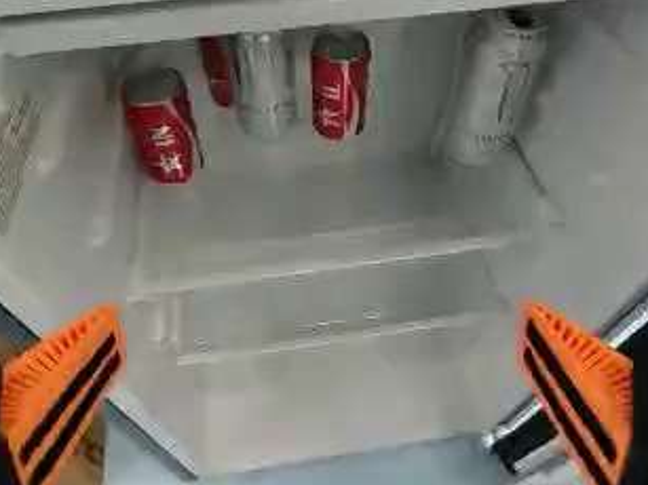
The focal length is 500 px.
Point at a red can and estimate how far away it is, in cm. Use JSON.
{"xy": [340, 53], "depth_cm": 46.7}
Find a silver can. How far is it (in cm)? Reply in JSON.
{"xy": [503, 49], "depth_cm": 40.5}
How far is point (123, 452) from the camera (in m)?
0.70
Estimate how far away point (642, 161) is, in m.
0.36
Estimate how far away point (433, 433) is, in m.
0.72
